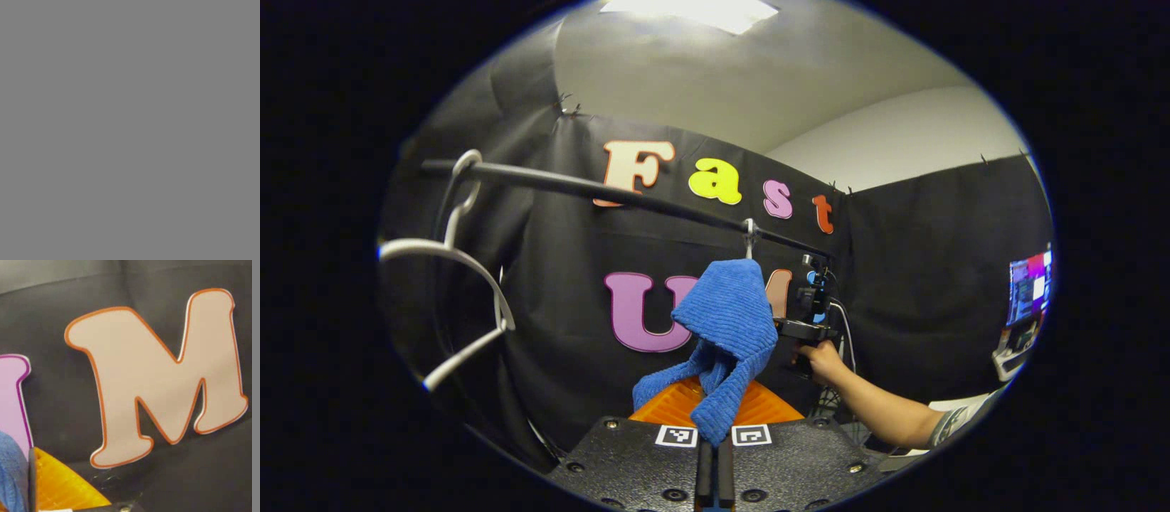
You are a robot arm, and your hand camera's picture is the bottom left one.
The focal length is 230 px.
Input: How far away does the spot at pixel [123, 424] sit from the point where this was shot? (Unit: inches)
Output: 14.9
Input: how far away is the spot at pixel [84, 268] from the camera in this shot
(Unit: inches)
Output: 14.0
Input: Depth reading at the spot at pixel [2, 382]? (Unit: inches)
Output: 13.0
Input: Give me the range from the camera to the spot at pixel [201, 380]. (Unit: inches)
Output: 15.8
Input: Where along the depth axis is the spot at pixel [151, 321], counting from the camera? (Unit: inches)
Output: 14.7
Input: From the camera, how far is the spot at pixel [31, 423]? (Unit: inches)
Output: 13.8
Input: please estimate depth for the spot at pixel [28, 364]
(Unit: inches)
Output: 13.2
